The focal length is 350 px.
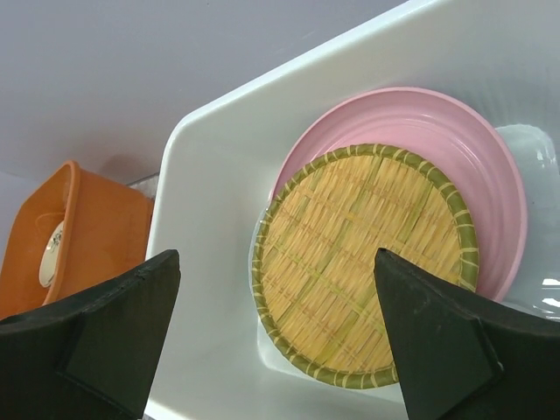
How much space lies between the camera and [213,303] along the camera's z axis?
1.236ft

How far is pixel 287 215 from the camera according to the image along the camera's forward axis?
30.3 cm

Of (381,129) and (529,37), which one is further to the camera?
(381,129)

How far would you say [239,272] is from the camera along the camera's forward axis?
1.341 ft

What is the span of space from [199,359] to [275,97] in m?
0.266

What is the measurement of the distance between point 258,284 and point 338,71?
0.601ft

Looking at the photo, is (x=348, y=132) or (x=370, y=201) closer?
(x=370, y=201)

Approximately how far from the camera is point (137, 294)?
0.105 metres

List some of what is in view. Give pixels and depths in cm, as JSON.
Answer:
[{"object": "yellow plate", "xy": [363, 267], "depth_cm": 25.6}, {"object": "pink plate", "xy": [455, 131], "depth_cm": 22.2}]

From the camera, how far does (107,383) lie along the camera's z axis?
0.087 metres

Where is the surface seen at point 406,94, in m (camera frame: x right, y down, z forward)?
(0.091, -0.086, 0.246)

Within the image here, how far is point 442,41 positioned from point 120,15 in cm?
28.3

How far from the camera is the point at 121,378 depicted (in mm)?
95

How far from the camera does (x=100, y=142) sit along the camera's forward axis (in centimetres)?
62.4

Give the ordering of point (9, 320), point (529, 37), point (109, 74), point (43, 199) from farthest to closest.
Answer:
point (43, 199)
point (109, 74)
point (529, 37)
point (9, 320)

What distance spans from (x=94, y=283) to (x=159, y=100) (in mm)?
313

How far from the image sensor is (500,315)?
0.257 ft

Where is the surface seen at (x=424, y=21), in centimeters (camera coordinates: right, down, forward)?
(8.8, -11.7, 20.6)
